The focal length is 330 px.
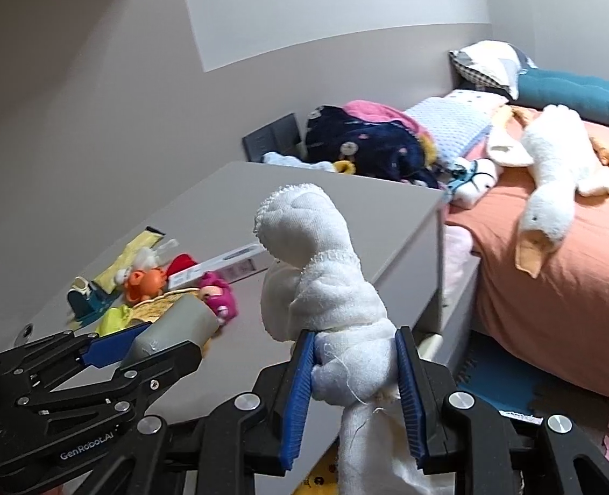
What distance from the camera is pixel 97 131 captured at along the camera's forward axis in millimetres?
490

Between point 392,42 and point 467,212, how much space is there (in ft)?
2.45

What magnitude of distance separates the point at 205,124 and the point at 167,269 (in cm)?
38.5

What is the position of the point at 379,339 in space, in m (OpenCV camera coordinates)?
(0.026, 0.033, 0.112)

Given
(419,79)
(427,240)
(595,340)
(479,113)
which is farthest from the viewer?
(419,79)

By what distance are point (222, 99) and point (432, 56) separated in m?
1.15

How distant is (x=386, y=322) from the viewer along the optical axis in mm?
118

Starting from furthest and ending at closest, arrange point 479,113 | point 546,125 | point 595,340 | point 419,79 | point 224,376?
point 419,79
point 479,113
point 546,125
point 595,340
point 224,376

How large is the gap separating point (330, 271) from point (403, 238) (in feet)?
0.86

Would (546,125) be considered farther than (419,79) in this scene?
No

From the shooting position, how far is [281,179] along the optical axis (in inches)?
22.78

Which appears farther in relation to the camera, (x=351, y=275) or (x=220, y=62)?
(x=220, y=62)

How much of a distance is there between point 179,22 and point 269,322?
26.04 inches

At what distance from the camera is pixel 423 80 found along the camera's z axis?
128.1 cm

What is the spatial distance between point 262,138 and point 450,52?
1.34 meters

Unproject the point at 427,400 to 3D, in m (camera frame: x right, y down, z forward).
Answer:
(0.031, 0.040, 0.075)

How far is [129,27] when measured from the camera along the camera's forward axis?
45.4 centimetres

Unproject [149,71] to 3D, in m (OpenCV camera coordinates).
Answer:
(-0.312, -0.336, 0.523)

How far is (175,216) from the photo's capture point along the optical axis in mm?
584

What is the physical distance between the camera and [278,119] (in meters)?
0.79

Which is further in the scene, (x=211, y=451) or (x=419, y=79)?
(x=419, y=79)

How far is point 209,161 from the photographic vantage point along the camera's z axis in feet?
2.27

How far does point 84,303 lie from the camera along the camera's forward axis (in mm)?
400
